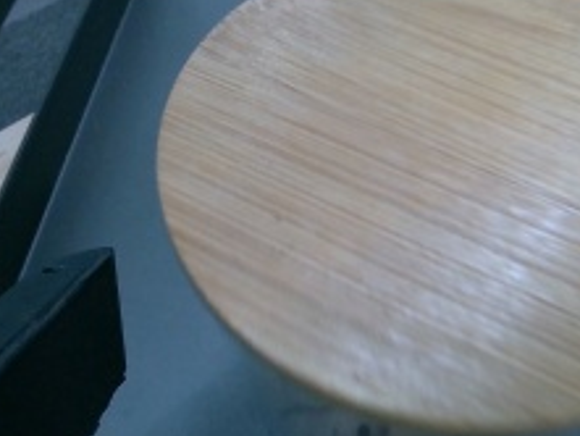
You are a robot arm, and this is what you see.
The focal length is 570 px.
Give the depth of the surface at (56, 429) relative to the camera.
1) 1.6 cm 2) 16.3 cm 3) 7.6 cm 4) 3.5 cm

3) 7.6 cm

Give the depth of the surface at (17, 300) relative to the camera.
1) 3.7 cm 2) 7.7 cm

2) 7.7 cm

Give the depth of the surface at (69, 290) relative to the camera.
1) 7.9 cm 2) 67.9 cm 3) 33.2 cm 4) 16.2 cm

1) 7.9 cm

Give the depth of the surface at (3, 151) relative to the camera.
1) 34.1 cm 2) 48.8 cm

1) 34.1 cm

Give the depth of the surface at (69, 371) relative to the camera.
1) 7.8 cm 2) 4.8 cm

1) 7.8 cm

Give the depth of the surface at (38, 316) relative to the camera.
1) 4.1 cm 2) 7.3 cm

2) 7.3 cm

